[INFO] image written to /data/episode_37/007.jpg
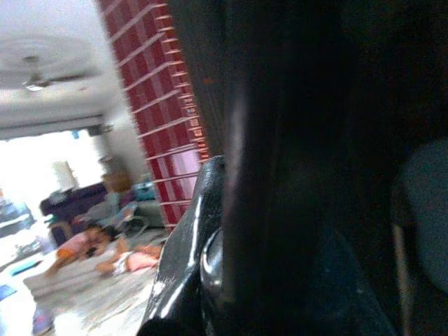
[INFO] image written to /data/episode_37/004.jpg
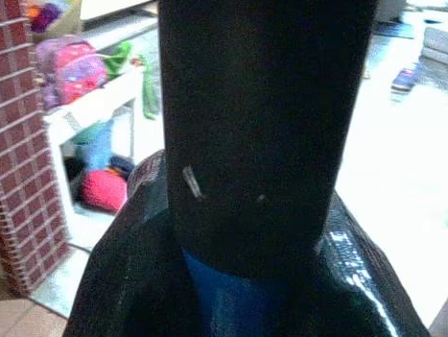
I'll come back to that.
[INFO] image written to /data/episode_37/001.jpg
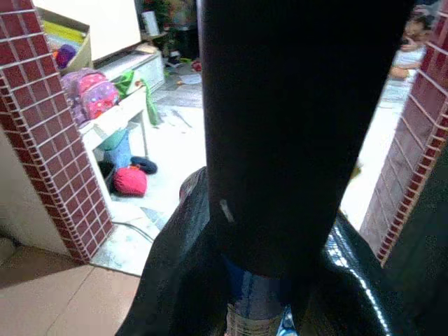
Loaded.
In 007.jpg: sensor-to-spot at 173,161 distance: 0.567 m
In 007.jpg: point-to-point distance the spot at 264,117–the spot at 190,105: 0.478 m
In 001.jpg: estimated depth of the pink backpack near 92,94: 1.002 m
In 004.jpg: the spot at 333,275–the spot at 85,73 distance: 1.083 m
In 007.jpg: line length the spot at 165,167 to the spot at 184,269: 0.543 m
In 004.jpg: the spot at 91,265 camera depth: 0.060 m
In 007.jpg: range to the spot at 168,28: 0.542 m
